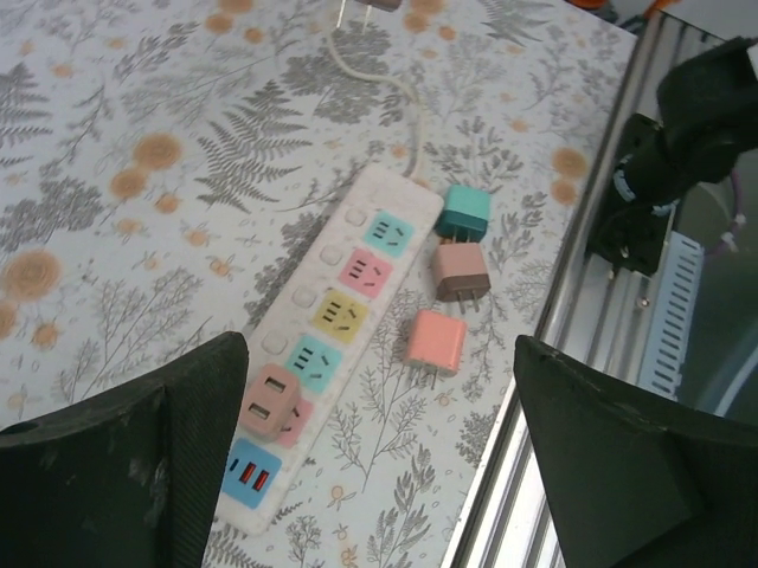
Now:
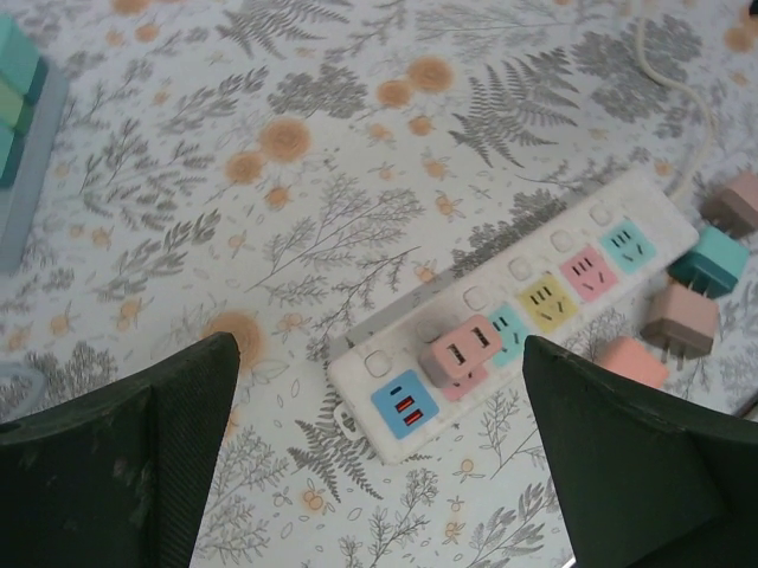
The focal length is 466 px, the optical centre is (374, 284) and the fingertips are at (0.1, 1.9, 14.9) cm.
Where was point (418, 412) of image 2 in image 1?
[264, 473]
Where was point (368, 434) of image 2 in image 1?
[227, 519]
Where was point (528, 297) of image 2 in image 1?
[321, 318]
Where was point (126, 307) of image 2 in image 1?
out of view
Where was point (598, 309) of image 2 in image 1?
[385, 299]
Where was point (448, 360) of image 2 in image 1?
[253, 420]
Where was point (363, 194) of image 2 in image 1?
[135, 292]
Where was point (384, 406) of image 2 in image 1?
[229, 485]
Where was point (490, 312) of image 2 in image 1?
[293, 349]
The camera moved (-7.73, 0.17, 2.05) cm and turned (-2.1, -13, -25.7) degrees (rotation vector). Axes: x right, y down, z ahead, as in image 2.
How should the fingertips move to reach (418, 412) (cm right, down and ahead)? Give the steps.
In image 1: (264, 473)
Lens distortion: small
Corrected for the turn = (264, 473) rotated by (2.1, 13, 25.7) degrees = (306, 406)
Parallax in x = 306 - 418 = -112 px
Pixels from centre = 306 - 374 = -68 px
Depth = (focal length * move right - pixels from centre * move ahead) / parallax = (466 * (-7.73) - (-68) * 2.05) / (-112) = (-3602.18 - (-139.4)) / (-112) = -3462.78 / (-112) = 30.9 cm
Right of the camera = (x - centre x) * depth / focal length = (418 - 374) * 30.9 / 466 = 2.9 cm
Down from the camera = (y - centre y) * depth / focal length = (412 - 284) * 30.9 / 466 = 8.5 cm
From the fingertips = (right, down, depth) - fingertips = (2.9, 8.5, 30.9) - (0.1, 1.9, 14.9) = (2.8, 6.6, 16.0) cm
Would the fingertips close on that exact spot? no
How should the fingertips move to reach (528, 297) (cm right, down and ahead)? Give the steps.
In image 1: (321, 318)
Lens distortion: small
Corrected for the turn = (321, 318) rotated by (2.1, 13, 25.7) degrees = (418, 298)
Parallax in x = 418 - 528 = -110 px
Pixels from centre = 418 - 374 = 44 px
Depth = (focal length * move right - pixels from centre * move ahead) / parallax = (466 * (-7.73) - 44 * 2.05) / (-110) = (-3602.18 - 90.2) / (-110) = -3692.38 / (-110) = 33.6 cm
Right of the camera = (x - centre x) * depth / focal length = (528 - 374) * 33.6 / 466 = 11.1 cm
Down from the camera = (y - centre y) * depth / focal length = (297 - 284) * 33.6 / 466 = 0.9 cm
From the fingertips = (right, down, depth) - fingertips = (11.1, 0.9, 33.6) - (0.1, 1.9, 14.9) = (11.0, -1.0, 18.7) cm
Would the fingertips close on that exact spot? no
